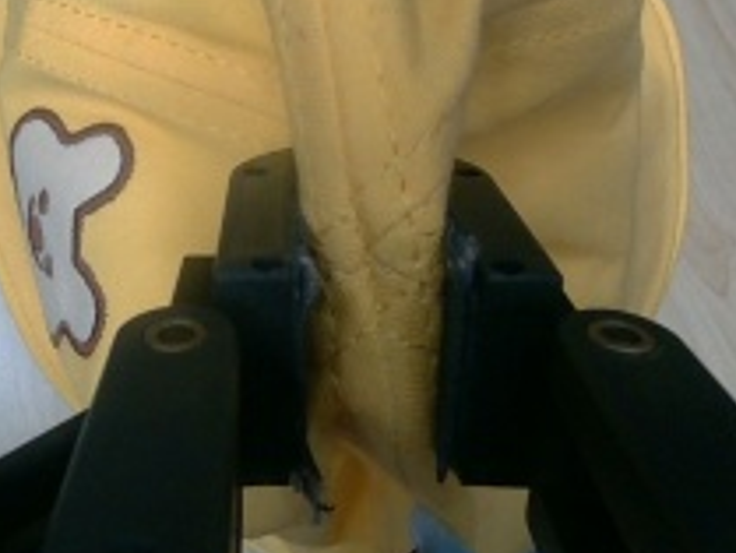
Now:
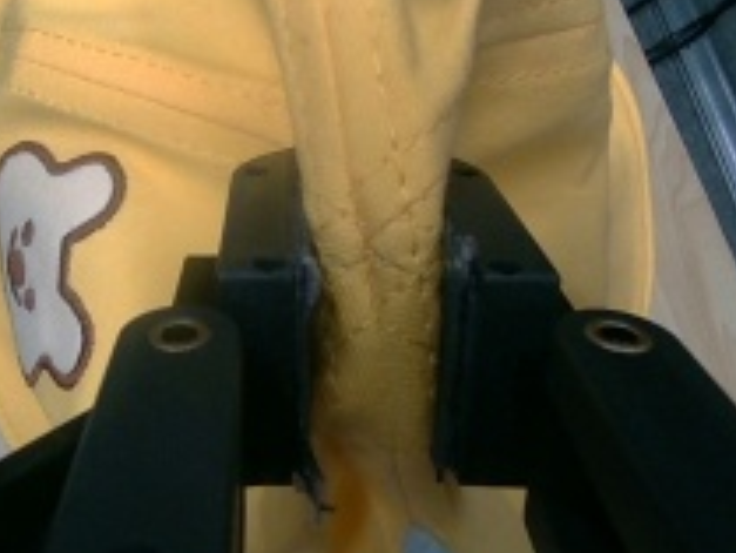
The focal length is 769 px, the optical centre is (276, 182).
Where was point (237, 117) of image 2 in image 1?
moved
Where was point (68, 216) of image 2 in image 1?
moved
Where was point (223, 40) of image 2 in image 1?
moved
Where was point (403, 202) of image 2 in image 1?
moved
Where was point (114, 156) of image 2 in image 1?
moved
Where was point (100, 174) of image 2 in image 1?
moved
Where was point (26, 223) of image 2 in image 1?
moved
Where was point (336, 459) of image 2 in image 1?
moved
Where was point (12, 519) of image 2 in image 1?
on the gripper
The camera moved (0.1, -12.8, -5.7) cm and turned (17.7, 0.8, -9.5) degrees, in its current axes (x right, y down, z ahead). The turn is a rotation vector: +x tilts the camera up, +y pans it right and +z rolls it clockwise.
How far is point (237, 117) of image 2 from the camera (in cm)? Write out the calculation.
In image 1: it moved, so can't triangulate
Estimated depth ≈ 11.8 cm
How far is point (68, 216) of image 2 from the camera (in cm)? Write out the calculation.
In image 1: it moved, so can't triangulate
Estimated depth ≈ 12.5 cm
